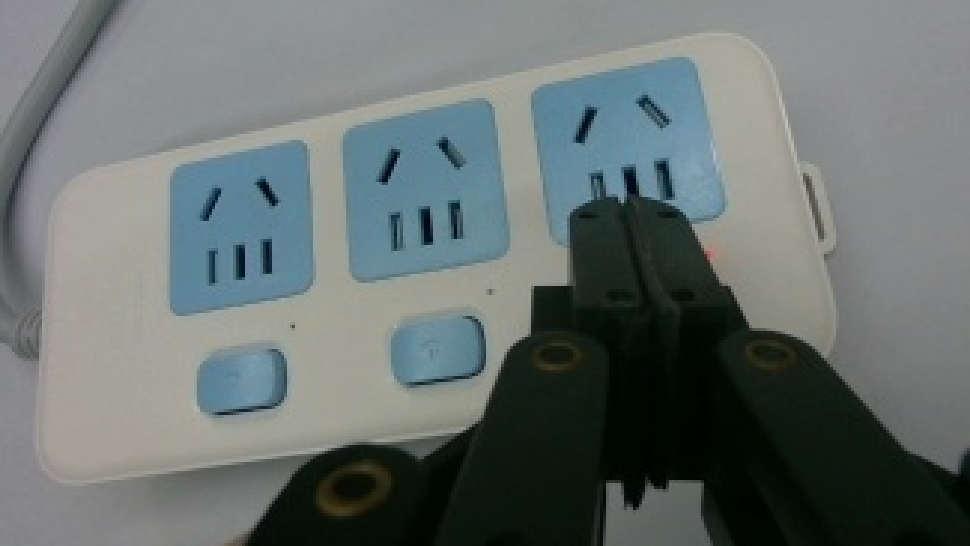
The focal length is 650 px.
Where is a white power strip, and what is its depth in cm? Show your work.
Position in the image: (383, 252)
Opposite edges: (43, 346), (808, 182)
Apparent size = √((808 − 43)² + (346 − 182)²) = 782 px
Actual size ≈ 16.7 cm
Distance from the camera = focal length × actual size ÷ apparent size = 650 × 16.7 ÷ 782 = 13.9 cm
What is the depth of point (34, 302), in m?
0.18
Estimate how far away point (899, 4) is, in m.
0.16
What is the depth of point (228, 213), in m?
0.14
